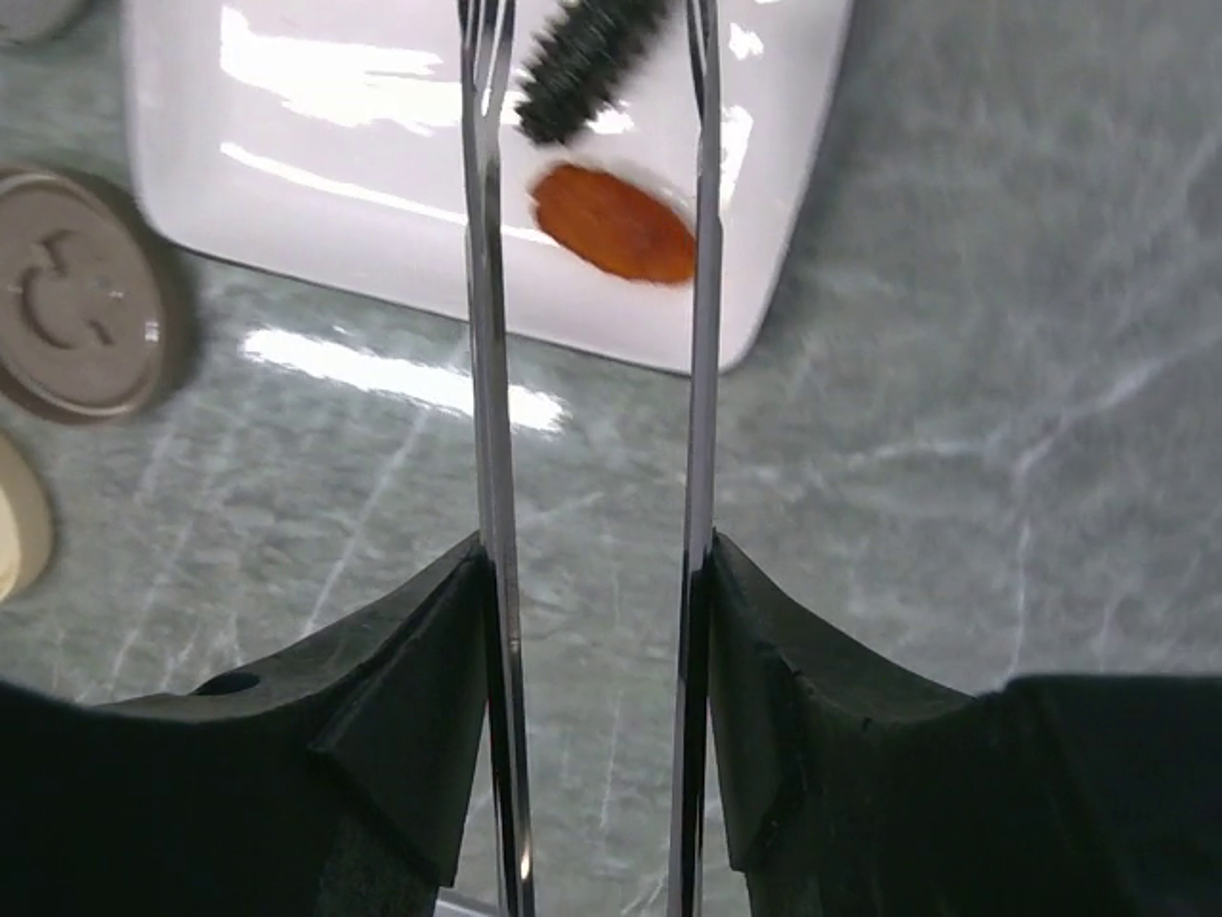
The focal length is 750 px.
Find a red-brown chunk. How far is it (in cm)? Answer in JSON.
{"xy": [613, 222], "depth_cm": 26.6}
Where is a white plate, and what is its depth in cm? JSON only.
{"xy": [306, 134], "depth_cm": 29.0}
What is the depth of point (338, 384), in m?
0.335
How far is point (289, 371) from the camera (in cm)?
33.7
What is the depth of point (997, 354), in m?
0.281
